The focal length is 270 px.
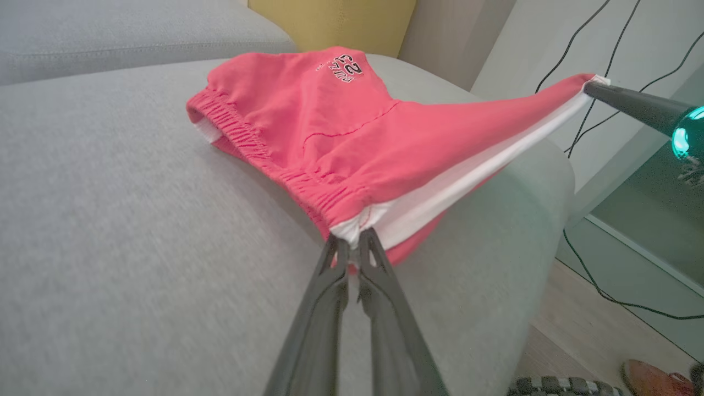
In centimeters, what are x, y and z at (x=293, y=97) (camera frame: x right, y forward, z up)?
(-4.7, 21.3, 8.9)

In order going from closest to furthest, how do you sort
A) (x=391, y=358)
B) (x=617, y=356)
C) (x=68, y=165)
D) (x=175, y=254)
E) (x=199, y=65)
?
(x=391, y=358) < (x=175, y=254) < (x=68, y=165) < (x=199, y=65) < (x=617, y=356)

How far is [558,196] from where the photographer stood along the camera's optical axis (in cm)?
35.1

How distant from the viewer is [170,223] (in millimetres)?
156

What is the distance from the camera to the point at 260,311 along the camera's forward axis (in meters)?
0.140

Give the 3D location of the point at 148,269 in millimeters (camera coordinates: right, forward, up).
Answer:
(-106, 136, -31)

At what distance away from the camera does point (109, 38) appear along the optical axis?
0.407 m

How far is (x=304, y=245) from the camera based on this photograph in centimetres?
17.3

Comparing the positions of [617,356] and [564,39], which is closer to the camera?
[617,356]

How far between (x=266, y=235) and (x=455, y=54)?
84.0 centimetres

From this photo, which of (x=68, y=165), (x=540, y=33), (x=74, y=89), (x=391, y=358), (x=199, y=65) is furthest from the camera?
(x=540, y=33)

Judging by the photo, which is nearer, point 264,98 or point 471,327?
point 471,327

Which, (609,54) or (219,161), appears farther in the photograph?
(609,54)

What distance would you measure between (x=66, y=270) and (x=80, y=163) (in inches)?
3.30

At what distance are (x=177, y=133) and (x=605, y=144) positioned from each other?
40.65 inches

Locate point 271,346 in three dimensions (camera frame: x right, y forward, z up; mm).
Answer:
(-40, 132, -68)

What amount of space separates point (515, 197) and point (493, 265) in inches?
4.71

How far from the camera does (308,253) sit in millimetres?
170

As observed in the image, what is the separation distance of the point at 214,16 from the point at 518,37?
868mm

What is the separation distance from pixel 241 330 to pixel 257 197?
0.088 meters

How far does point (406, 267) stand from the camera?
0.620 ft

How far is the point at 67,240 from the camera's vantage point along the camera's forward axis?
0.134 m

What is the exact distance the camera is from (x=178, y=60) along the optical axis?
47.1cm
